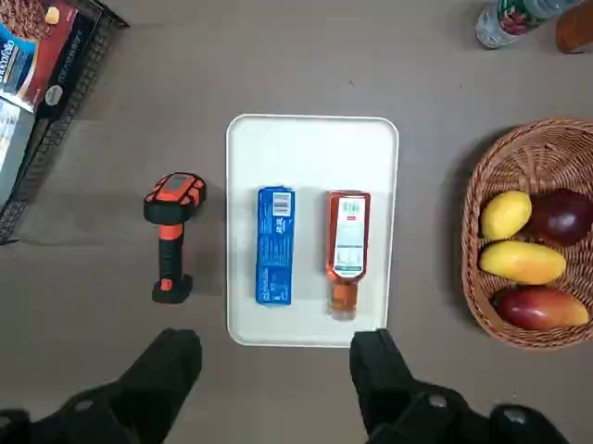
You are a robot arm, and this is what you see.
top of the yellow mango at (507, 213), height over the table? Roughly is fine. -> 59 mm
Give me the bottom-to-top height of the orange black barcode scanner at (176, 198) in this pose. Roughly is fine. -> 92 mm
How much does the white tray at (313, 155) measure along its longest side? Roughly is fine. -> 379 mm
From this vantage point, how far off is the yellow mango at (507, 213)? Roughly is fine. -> 517 mm
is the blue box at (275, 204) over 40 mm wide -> Yes
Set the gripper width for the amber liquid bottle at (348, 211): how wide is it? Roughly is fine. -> 57 mm
